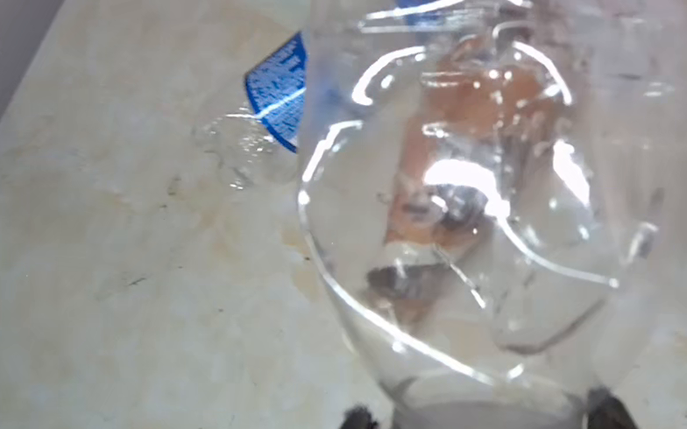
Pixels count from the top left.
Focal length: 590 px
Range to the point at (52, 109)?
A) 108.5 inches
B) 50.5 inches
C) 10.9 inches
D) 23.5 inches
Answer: D
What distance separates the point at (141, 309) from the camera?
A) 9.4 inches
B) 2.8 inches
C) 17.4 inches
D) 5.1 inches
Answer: C
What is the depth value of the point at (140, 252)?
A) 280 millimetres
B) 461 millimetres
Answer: B
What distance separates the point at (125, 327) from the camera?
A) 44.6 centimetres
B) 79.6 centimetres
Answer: A
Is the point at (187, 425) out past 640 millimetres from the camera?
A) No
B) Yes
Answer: A
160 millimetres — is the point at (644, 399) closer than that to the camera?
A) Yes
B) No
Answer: B
